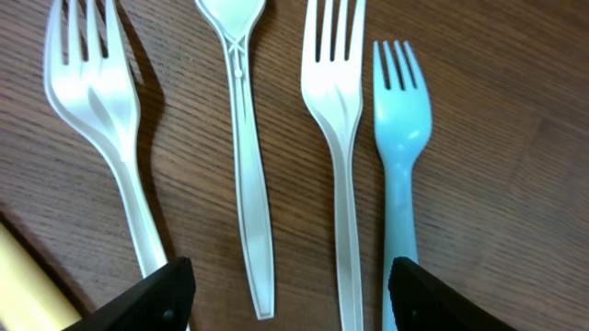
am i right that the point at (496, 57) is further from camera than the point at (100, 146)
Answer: yep
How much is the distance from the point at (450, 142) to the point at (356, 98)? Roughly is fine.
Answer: 5 centimeters
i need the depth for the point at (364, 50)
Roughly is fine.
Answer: 13 centimeters
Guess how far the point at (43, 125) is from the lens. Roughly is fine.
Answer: 11 centimeters
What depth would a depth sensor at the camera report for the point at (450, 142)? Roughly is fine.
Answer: 14 centimeters
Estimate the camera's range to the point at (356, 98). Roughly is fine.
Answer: 13 centimeters
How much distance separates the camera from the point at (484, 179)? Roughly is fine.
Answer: 15 centimeters
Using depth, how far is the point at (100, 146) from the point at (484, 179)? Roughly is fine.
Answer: 17 centimeters
